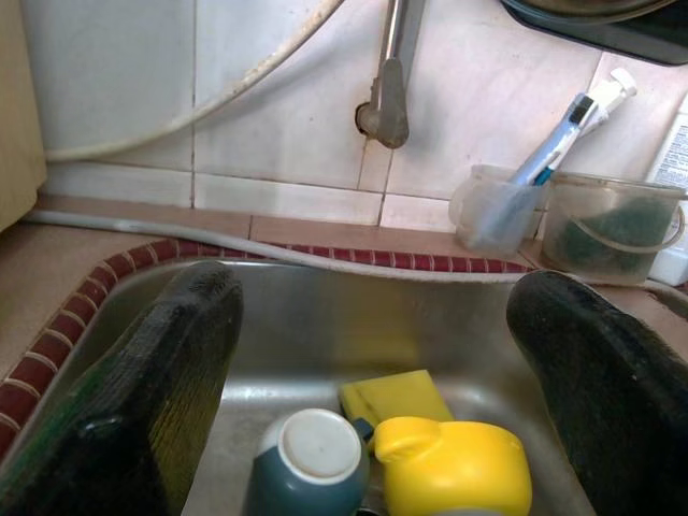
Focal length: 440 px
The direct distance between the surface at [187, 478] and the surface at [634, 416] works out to 7.1 cm.
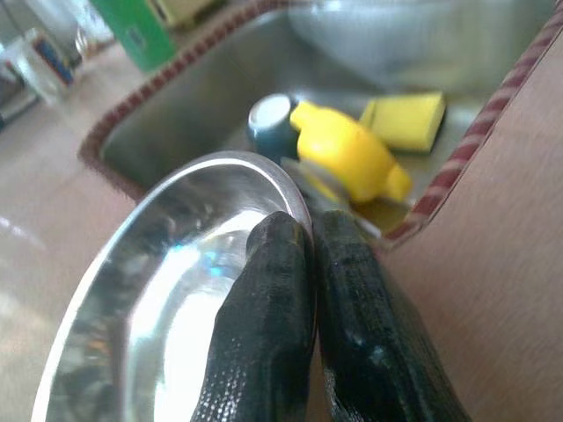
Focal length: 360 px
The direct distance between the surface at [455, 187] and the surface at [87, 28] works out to 80.3 cm.
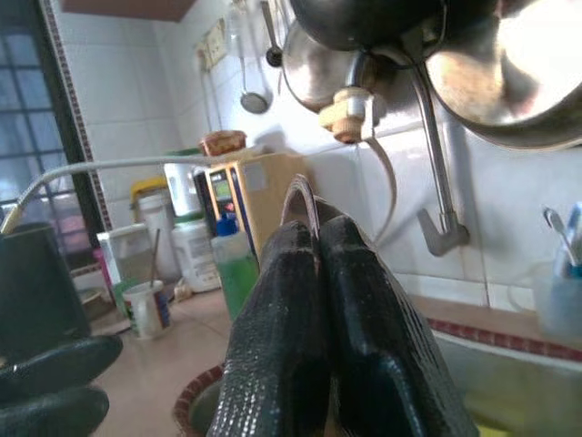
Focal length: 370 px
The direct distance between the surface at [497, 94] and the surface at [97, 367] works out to 43.3 cm.
